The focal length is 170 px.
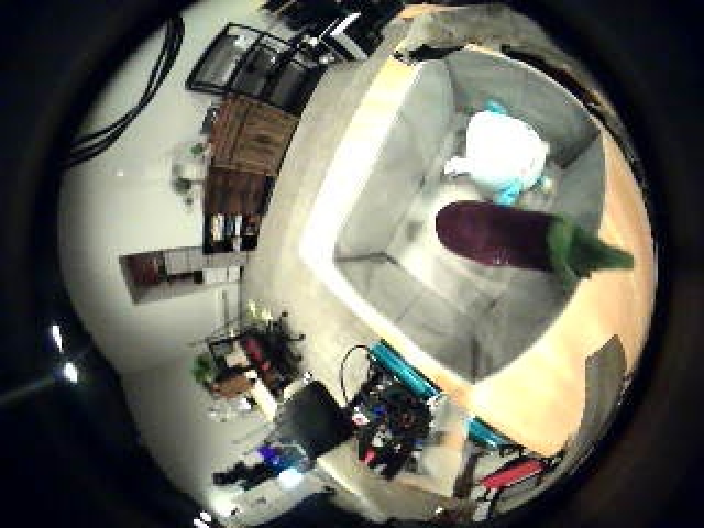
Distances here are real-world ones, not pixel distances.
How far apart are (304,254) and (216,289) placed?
10.498ft

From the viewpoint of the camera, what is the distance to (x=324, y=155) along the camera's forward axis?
1.35 m

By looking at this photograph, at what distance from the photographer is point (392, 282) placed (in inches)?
9.50

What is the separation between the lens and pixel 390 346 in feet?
1.41

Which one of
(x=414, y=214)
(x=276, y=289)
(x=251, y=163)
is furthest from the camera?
(x=276, y=289)

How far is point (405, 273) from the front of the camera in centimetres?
28.2

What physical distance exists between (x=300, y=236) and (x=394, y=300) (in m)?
1.59

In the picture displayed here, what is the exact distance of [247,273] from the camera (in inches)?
108.30

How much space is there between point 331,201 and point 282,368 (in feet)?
9.56

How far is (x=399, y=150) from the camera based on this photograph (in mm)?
171

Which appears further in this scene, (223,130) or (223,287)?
(223,287)

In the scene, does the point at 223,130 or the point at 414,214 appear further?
the point at 223,130

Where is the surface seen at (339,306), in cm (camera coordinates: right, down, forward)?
(-8.6, 41.9, 144.2)

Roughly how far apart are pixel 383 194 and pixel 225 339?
2.14 m

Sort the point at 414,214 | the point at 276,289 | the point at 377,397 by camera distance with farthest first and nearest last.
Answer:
1. the point at 276,289
2. the point at 377,397
3. the point at 414,214

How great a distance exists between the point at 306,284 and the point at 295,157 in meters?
1.41

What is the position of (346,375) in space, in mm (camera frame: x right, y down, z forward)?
(-31, 1192, 1499)

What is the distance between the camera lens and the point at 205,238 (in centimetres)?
171.8

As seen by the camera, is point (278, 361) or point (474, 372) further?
point (278, 361)

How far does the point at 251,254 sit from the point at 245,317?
1.54 metres

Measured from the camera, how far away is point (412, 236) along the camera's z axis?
283 mm

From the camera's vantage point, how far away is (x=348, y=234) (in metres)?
0.21

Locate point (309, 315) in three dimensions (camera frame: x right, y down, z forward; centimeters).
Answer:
(-44.2, 61.2, 173.4)
